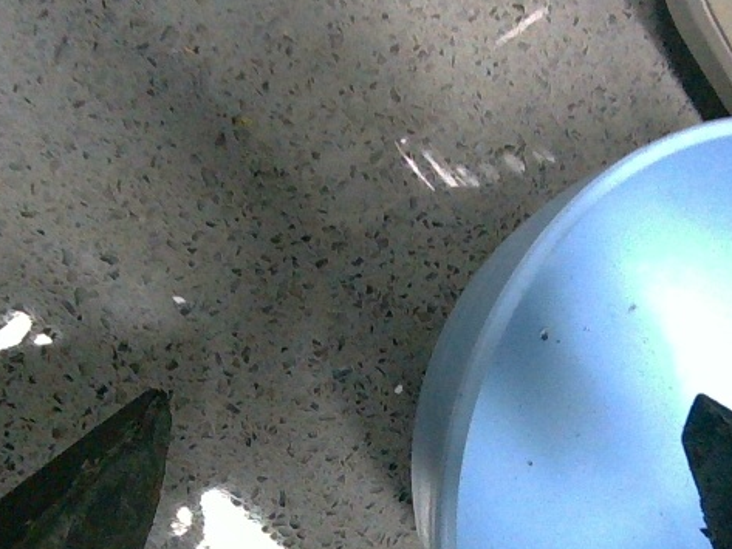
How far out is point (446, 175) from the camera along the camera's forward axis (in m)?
0.15

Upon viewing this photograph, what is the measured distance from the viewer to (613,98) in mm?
172

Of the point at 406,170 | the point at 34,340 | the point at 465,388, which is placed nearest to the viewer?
the point at 465,388

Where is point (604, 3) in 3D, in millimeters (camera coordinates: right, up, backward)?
(65, 74, -171)

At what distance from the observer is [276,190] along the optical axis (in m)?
0.14

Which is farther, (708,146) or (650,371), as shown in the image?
(650,371)

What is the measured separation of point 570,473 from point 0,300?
0.14 meters

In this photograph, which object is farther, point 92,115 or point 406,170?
point 406,170

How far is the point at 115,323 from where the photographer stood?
0.426ft

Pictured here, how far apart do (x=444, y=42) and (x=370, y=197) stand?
0.04m

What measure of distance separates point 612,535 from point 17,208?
163 mm

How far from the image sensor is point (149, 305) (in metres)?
0.13

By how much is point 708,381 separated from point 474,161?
0.294 ft

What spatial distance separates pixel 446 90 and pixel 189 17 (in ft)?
0.20

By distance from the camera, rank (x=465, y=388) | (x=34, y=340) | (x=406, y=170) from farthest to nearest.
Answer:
(x=406, y=170) → (x=34, y=340) → (x=465, y=388)

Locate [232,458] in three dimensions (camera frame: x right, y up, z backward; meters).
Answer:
(-0.030, -0.042, -0.137)

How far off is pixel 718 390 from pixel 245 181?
13.9 centimetres

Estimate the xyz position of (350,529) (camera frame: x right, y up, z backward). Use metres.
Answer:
(-0.004, -0.062, -0.146)

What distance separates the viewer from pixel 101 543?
0.08 m

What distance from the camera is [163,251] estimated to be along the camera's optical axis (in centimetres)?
13.3

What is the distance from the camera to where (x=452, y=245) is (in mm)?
156

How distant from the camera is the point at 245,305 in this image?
139 mm

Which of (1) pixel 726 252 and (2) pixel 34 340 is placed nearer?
(2) pixel 34 340
